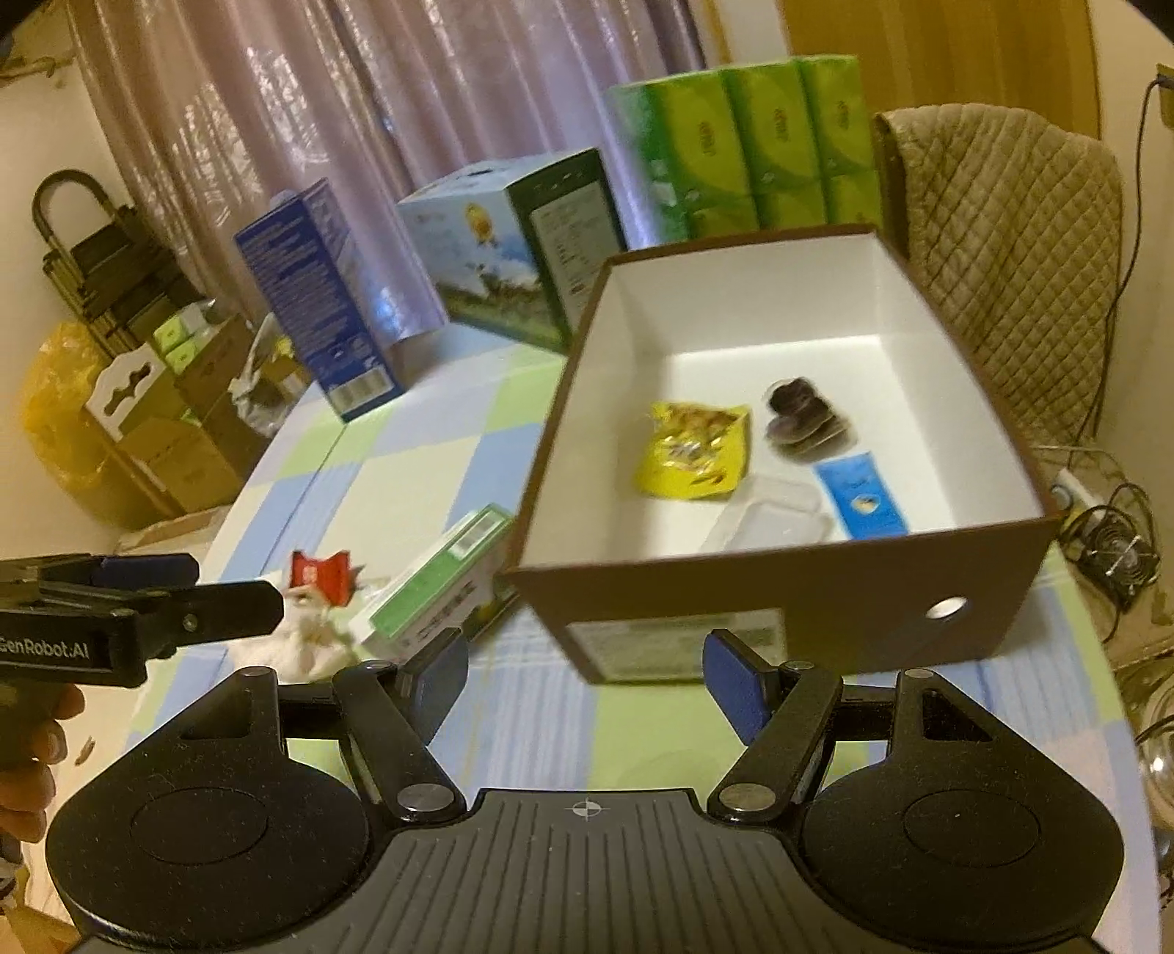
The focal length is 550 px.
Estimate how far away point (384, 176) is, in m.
1.263
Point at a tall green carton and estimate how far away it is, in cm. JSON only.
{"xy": [679, 127], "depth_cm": 39.9}
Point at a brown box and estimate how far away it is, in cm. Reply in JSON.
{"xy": [706, 323], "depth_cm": 49.1}
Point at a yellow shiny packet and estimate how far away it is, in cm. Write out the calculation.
Pixel: (695, 455)
Edge pixels: (646, 449), (747, 454)
Size in pixels = √((747 - 646)² + (454 - 449)²) = 101 px
Actual size ≈ 7.9 cm
Depth = focal length × actual size / size in pixels = 550 × 7.9 / 101 = 43.0 cm
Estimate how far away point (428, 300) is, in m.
1.595
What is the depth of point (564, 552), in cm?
29.7
